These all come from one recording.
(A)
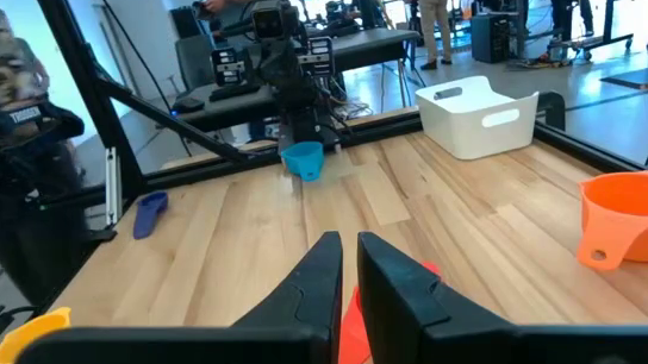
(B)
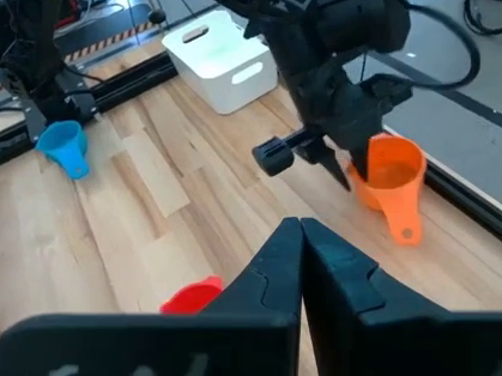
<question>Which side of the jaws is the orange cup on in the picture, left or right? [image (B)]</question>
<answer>right</answer>
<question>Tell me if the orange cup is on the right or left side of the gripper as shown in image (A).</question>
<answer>right</answer>
